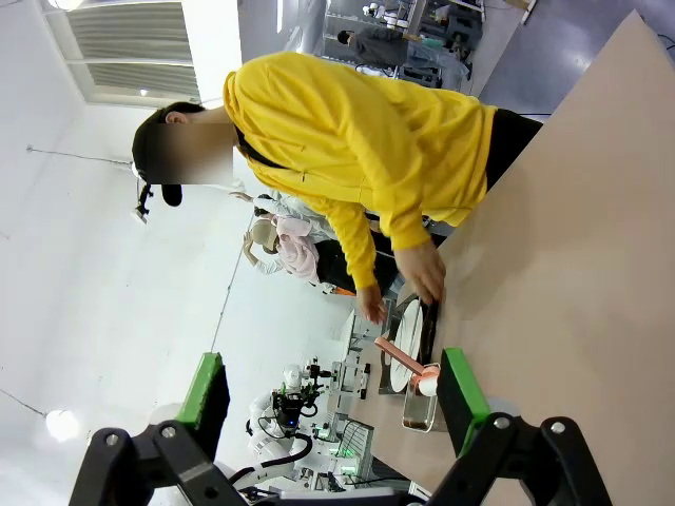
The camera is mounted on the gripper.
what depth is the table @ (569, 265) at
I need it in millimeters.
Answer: Approximately 415 mm
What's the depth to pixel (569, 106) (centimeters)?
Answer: Approximately 46.1 cm
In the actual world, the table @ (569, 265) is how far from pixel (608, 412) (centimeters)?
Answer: Approximately 19.7 cm
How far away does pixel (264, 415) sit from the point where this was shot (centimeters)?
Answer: Approximately 122.2 cm
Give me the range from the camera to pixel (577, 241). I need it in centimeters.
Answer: Approximately 40.6 cm
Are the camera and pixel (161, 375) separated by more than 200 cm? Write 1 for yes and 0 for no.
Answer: 1
